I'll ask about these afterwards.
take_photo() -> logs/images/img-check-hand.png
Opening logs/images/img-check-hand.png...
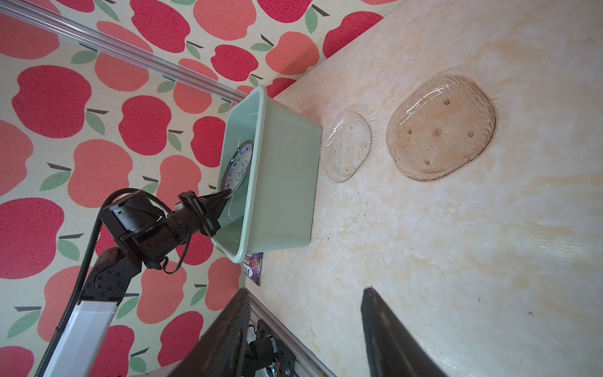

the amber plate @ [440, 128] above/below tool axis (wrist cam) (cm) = up: 0.5
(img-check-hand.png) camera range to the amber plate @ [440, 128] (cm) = 33.3
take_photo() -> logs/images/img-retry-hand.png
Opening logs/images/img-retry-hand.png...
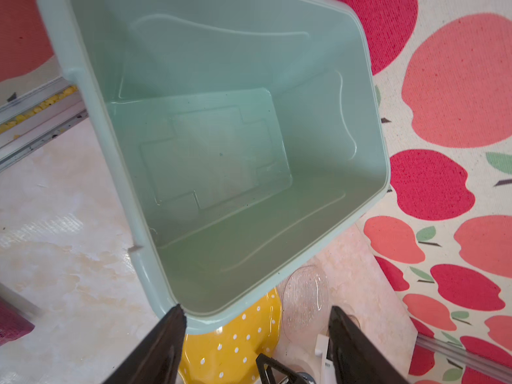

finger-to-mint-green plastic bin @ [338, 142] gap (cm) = 34.7
